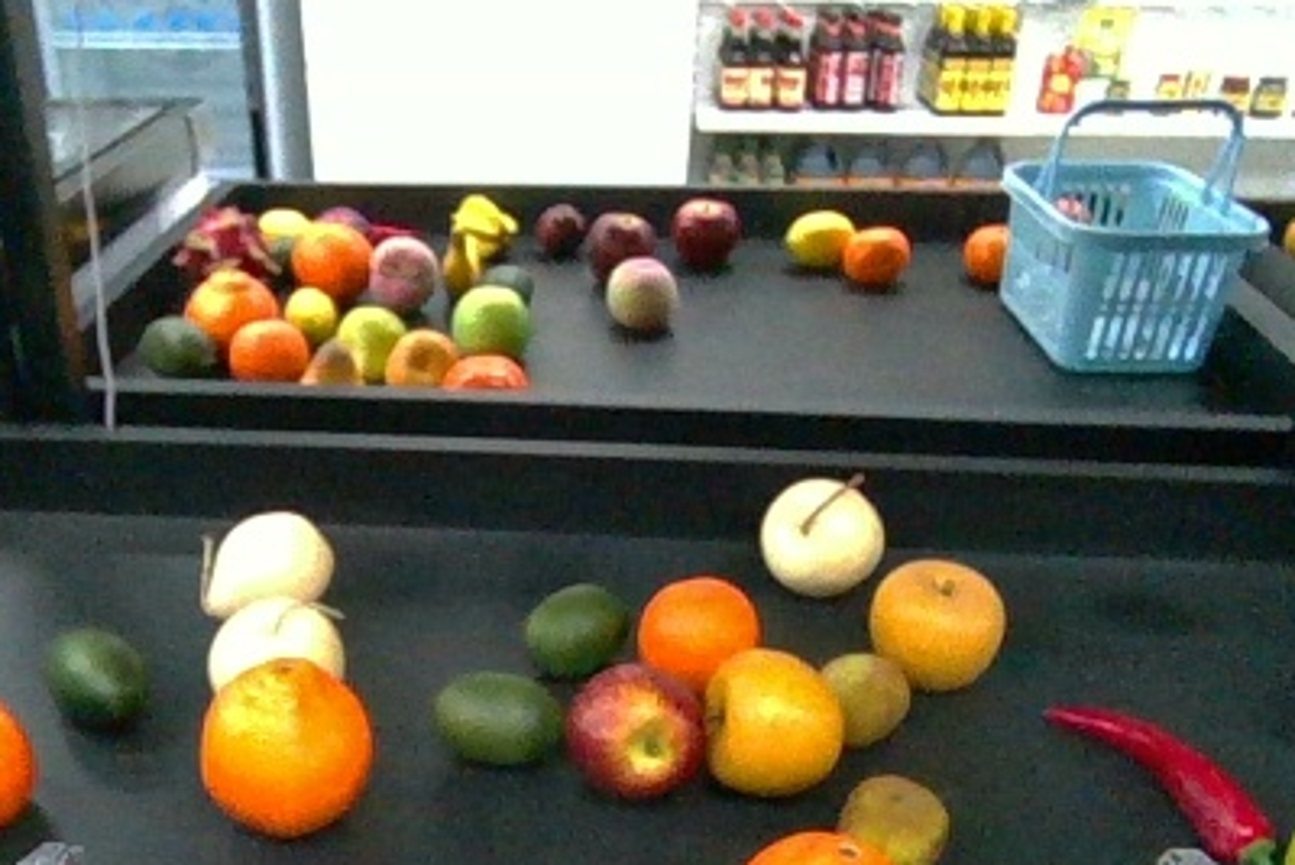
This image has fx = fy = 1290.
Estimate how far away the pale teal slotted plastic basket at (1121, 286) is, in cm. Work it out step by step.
Physical span ~ 28.4 cm
Opposite edges: (1011, 238), (1267, 238)
Apparent span = 1267 - 1011 = 256 px
Depth = focal length * physical span / apparent span = 1290 * 28.4 / 256 = 143.1 cm
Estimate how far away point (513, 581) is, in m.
1.010
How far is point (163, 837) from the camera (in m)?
0.749
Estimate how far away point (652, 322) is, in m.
1.627
